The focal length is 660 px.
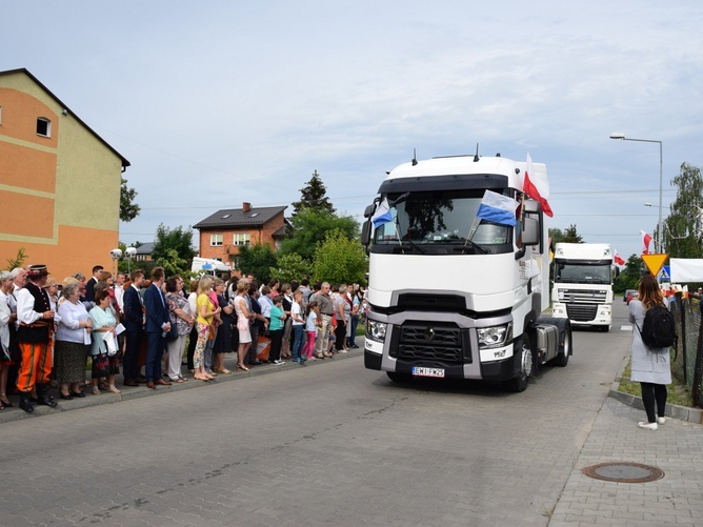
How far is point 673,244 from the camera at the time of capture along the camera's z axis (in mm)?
58230

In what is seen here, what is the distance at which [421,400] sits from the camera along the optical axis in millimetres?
10716

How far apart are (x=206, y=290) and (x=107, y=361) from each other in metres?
2.63

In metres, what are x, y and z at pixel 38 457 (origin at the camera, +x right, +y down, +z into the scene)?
(-3.33, 2.06, 6.98)

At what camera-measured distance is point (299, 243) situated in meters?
69.3

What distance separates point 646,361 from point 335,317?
1100 centimetres

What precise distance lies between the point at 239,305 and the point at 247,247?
200 feet

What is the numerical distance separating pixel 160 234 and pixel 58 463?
6168 cm

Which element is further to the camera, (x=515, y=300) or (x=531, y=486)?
(x=515, y=300)

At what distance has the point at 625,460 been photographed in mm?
7221

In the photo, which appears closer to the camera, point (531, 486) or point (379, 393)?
point (531, 486)

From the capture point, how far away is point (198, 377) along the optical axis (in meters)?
12.5

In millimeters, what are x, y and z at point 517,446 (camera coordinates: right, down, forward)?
(1947, 2151, 7736)

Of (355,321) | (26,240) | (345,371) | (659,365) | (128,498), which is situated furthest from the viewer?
(26,240)

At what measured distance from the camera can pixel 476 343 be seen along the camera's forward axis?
411 inches

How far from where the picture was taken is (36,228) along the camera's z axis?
1289 inches

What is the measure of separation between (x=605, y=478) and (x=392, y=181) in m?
6.54

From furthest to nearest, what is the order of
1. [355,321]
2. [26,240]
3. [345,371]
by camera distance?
[26,240], [355,321], [345,371]

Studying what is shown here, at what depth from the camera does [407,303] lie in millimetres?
10872

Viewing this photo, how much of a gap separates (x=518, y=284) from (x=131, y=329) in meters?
6.58

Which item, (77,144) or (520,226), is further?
(77,144)

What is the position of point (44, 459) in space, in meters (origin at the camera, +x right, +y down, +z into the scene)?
(-3.22, 2.06, 6.89)

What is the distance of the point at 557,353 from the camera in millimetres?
14702
